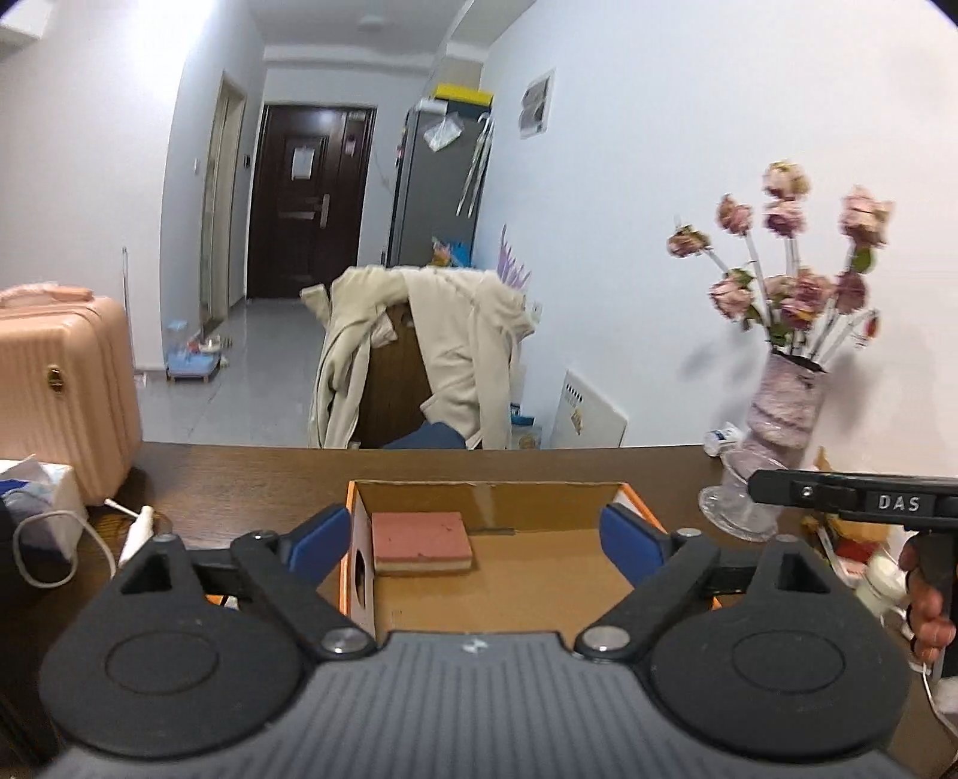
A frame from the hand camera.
Where is the beige coat located with respect to the camera? Answer as x, y, z in cm, with axes x right, y down, z forward. (-11.9, -9.8, 112.7)
